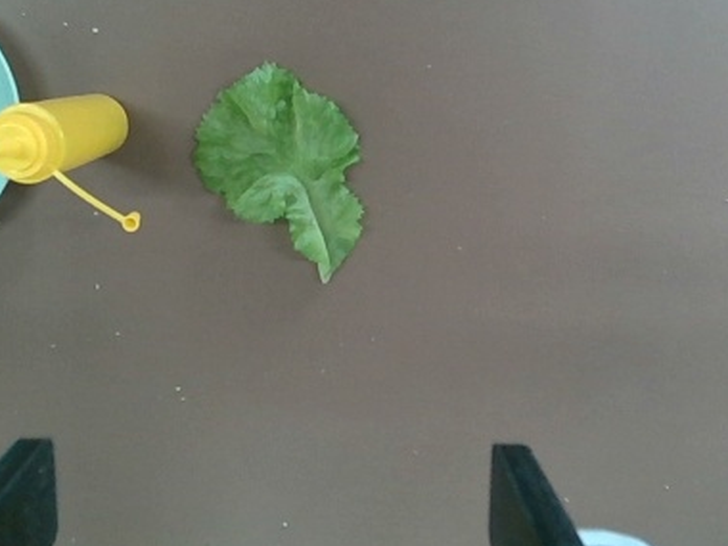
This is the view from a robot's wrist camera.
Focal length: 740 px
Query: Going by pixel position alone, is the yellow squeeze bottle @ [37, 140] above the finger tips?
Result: yes
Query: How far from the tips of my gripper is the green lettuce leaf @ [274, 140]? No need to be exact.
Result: 414 millimeters
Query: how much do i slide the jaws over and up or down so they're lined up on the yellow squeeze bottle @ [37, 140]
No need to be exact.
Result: 155 millimeters to the left; 58 millimeters up
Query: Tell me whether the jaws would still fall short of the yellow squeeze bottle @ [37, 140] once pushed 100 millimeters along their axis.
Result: yes
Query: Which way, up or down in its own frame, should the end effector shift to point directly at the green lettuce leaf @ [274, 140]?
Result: up
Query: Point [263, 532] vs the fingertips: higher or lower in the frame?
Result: lower
